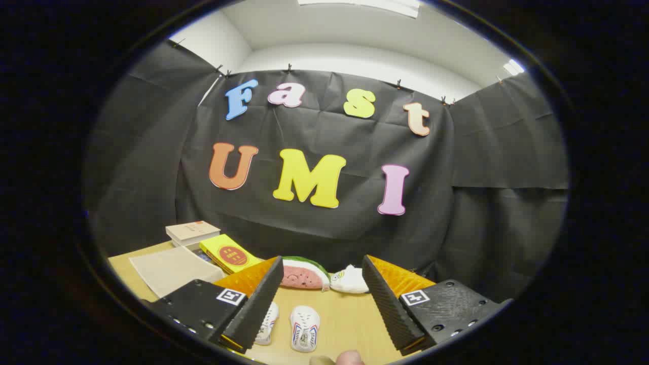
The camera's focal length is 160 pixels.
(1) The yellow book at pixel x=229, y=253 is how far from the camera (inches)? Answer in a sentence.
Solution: From where the picture was taken, the yellow book at pixel x=229, y=253 is about 21.6 in away.
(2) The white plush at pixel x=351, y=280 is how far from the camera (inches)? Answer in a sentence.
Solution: From where the picture was taken, the white plush at pixel x=351, y=280 is about 20.0 in away.
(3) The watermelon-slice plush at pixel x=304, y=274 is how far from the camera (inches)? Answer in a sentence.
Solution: From where the picture was taken, the watermelon-slice plush at pixel x=304, y=274 is about 20.6 in away.
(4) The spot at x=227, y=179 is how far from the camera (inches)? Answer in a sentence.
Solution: From where the picture was taken, the spot at x=227, y=179 is about 34.4 in away.
